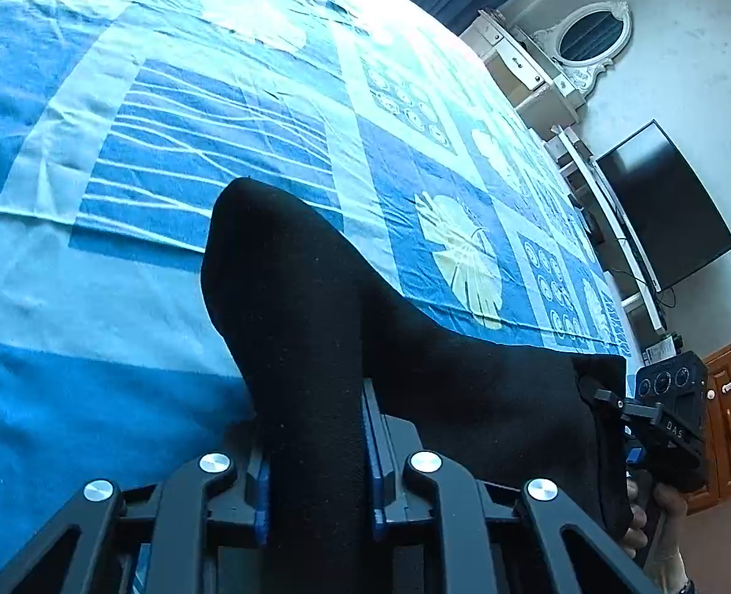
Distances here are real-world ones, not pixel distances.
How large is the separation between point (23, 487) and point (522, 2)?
3.758m

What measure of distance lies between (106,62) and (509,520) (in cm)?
28.6

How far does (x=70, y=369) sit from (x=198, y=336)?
0.178 feet

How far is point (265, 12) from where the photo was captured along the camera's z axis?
328mm

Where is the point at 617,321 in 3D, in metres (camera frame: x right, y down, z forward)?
(0.623, 0.059, 0.791)

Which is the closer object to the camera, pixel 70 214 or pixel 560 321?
pixel 70 214

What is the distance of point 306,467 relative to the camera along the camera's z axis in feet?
0.271

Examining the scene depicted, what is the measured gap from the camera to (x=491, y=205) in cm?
45.2

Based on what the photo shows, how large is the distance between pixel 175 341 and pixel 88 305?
0.038 metres

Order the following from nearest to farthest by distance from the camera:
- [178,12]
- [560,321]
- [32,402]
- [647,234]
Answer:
[32,402] → [178,12] → [560,321] → [647,234]

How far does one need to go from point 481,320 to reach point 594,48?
3.008m

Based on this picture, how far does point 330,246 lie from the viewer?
0.127 meters

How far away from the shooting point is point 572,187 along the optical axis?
1.883 m

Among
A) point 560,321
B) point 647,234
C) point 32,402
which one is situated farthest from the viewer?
point 647,234

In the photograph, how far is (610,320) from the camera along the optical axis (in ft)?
2.351

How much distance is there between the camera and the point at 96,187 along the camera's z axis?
13.5 centimetres

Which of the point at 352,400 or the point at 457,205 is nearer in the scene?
the point at 352,400

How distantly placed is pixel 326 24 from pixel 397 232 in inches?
14.02

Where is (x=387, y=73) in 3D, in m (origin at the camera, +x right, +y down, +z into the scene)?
(0.037, -0.301, 0.456)

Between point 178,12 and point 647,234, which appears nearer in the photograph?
point 178,12

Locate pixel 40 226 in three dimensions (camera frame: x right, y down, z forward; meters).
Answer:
(-0.129, -0.029, 0.111)

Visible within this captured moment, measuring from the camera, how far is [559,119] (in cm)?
211.2

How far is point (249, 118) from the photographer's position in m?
0.225
